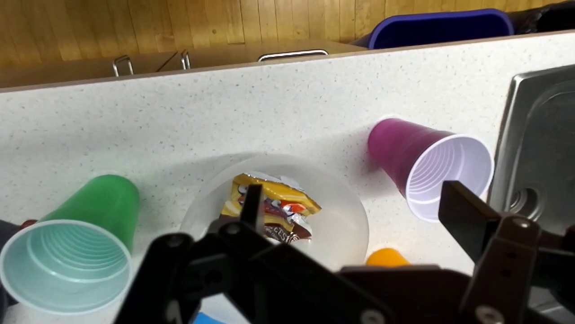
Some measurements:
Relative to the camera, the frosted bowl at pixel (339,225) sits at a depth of 14.9 inches.
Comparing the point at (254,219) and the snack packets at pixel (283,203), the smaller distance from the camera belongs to the point at (254,219).
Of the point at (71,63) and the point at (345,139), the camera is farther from the point at (71,63).
